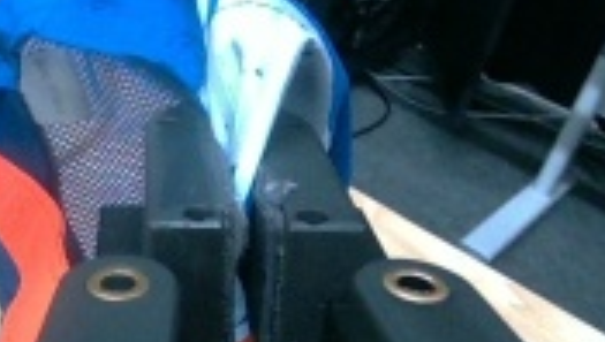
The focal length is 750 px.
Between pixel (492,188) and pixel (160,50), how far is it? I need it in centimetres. Roughly 185.0 cm
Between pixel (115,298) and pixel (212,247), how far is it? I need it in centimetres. Roughly 1.5 cm
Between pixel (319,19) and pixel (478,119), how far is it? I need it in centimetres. Roughly 62.1 cm
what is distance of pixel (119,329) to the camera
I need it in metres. Roughly 0.064 m
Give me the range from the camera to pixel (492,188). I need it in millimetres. Roughly 1915 mm
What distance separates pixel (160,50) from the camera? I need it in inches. Roughly 4.9 in
